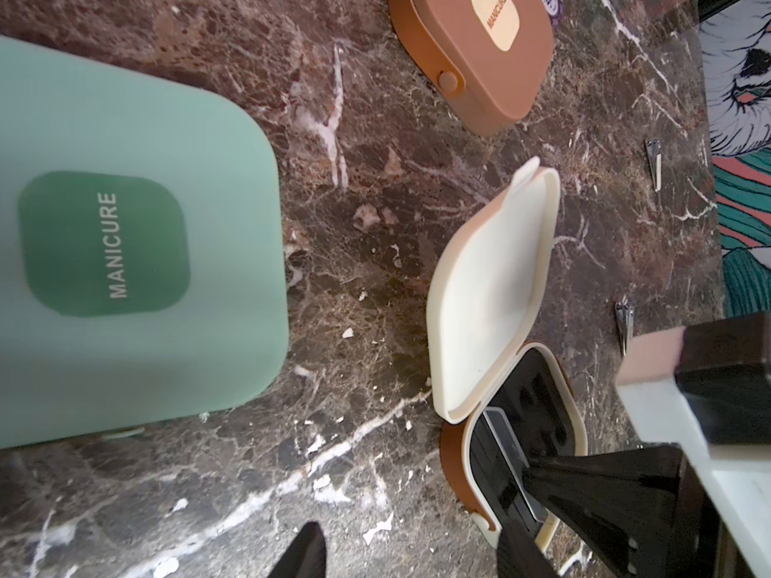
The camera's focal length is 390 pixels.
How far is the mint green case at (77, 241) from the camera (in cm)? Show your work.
Real span ≈ 10.4 cm
Edges: (77, 57), (77, 434)
Span in pixels = 434 - 57 = 377 px
Distance = focal length · real span / span in pixels = 390 · 10.4 / 377 = 10.8 cm
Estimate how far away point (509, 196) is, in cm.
15.7
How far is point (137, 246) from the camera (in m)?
0.121
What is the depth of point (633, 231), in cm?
39.9
